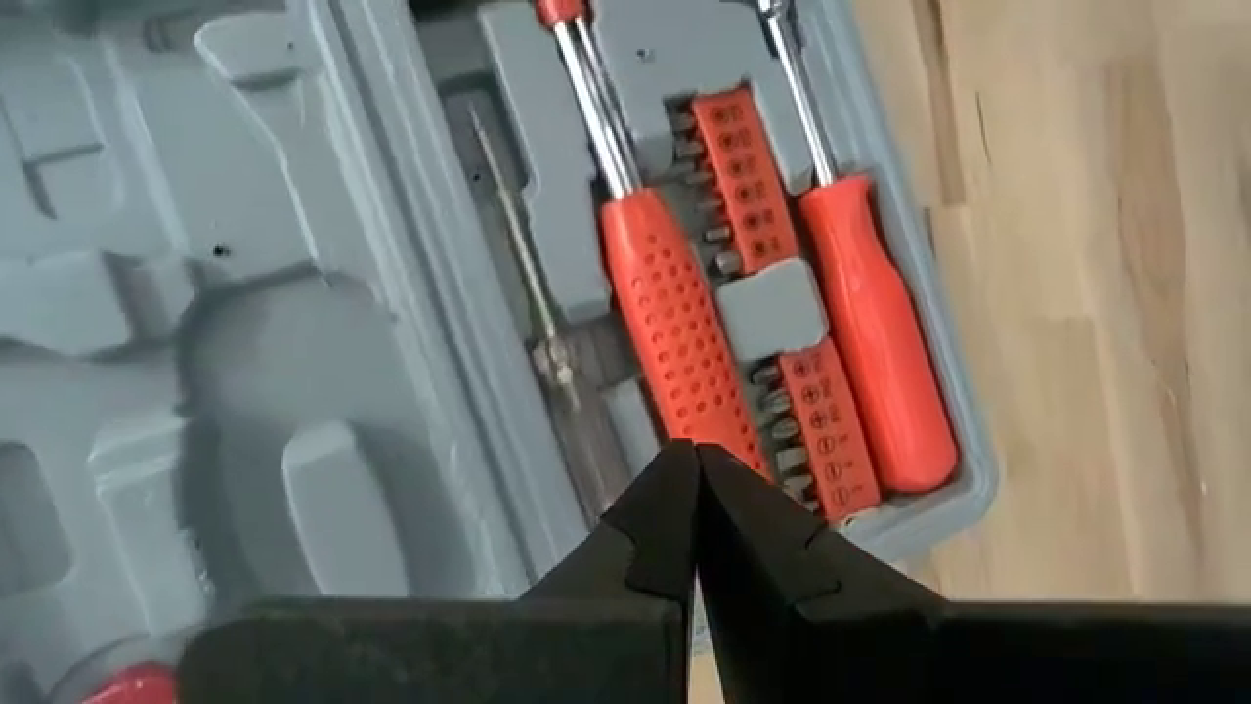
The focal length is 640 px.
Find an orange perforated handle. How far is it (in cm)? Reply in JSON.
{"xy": [653, 266], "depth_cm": 16.2}
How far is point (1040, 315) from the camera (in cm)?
21.2
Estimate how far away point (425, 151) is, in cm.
15.1
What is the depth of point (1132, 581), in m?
0.217
